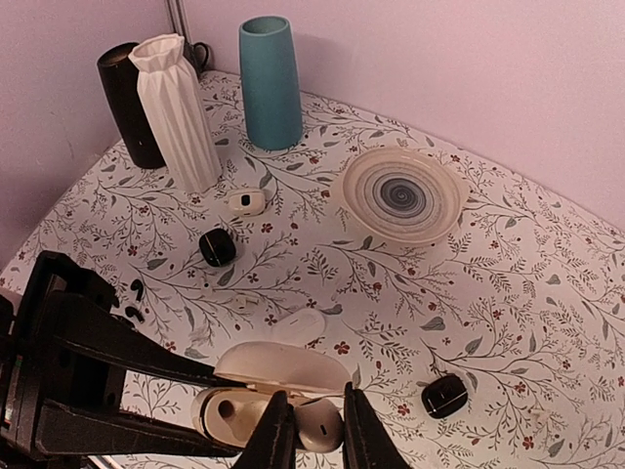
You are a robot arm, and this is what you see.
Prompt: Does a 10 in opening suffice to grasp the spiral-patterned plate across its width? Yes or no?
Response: Yes

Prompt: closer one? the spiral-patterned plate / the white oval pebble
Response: The white oval pebble

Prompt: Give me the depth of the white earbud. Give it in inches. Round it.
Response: 3 in

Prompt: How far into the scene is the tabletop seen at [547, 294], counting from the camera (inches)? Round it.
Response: 16 in

